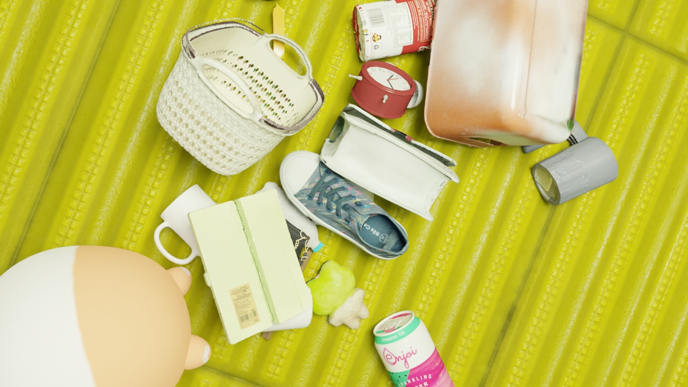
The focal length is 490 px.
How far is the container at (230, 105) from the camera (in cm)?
68.8
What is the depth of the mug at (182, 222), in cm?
76.0
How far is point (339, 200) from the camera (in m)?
0.776
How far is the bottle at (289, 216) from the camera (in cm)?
79.7
